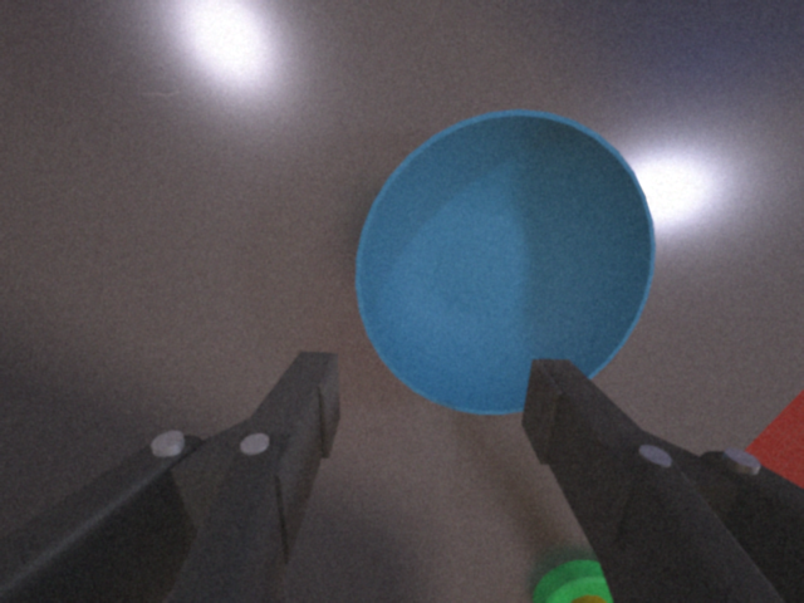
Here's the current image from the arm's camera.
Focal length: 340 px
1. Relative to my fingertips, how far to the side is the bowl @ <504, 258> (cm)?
6.8 cm right
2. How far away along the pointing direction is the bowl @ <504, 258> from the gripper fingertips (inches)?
around 6.8 in
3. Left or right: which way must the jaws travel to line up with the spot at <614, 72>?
right
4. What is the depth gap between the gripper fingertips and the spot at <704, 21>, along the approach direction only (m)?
around 0.203 m
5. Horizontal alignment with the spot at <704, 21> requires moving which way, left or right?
right
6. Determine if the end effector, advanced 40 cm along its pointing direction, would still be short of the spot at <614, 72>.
nope
